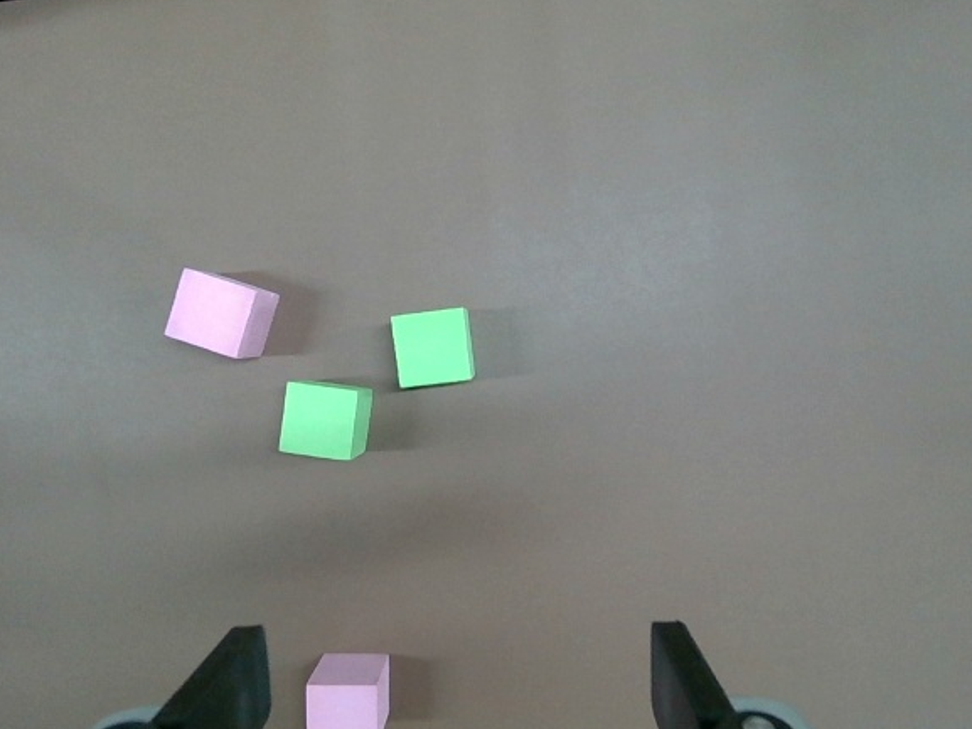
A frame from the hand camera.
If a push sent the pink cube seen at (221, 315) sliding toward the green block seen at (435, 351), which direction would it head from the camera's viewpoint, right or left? Right.
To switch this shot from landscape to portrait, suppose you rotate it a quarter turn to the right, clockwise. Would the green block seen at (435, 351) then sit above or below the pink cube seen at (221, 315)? Below.
